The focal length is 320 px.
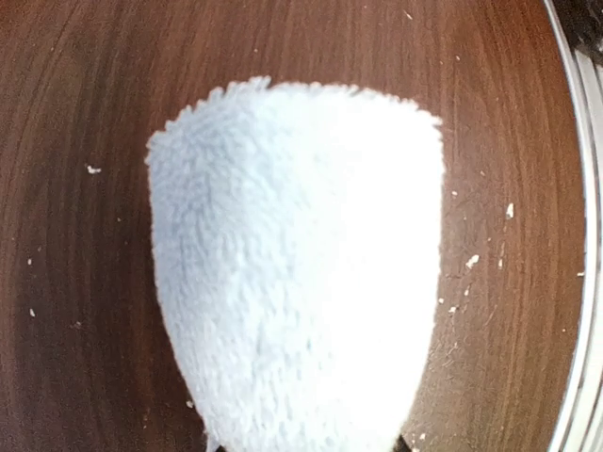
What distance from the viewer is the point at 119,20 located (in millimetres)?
107

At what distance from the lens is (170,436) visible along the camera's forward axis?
10.2cm

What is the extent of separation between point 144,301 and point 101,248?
0.027 meters

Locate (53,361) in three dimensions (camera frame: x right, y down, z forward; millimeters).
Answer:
(-108, 53, 96)

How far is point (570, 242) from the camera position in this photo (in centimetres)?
13.3

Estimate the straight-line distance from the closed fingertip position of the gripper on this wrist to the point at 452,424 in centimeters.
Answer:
7.7

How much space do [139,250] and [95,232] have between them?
0.82 inches

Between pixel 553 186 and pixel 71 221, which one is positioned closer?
pixel 71 221

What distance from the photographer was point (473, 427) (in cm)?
12.0

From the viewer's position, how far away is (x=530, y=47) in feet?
0.453

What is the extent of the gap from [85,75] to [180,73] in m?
0.047

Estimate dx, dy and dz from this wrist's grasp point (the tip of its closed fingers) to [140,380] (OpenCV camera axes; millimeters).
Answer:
(-66, 3, 9)

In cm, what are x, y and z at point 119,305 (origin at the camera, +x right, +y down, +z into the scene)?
(-7.1, 2.6, 10.2)

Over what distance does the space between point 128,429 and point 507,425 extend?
180 mm

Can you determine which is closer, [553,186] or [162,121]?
[162,121]

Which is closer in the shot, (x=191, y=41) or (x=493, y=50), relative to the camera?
(x=191, y=41)

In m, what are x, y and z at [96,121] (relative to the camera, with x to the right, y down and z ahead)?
(-0.087, -0.046, 0.104)

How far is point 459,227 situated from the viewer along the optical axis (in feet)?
0.402

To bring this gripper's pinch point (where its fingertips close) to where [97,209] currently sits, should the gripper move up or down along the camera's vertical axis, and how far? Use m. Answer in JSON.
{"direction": "up", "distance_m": 0.063}

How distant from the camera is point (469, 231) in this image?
0.123 meters

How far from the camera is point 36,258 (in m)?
0.098

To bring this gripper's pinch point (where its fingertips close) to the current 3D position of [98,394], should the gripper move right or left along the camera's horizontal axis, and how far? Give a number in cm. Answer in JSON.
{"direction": "left", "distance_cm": 8.7}

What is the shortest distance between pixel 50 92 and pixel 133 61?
1.73 inches

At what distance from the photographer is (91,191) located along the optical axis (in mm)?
103

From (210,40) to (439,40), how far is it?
4.25 inches
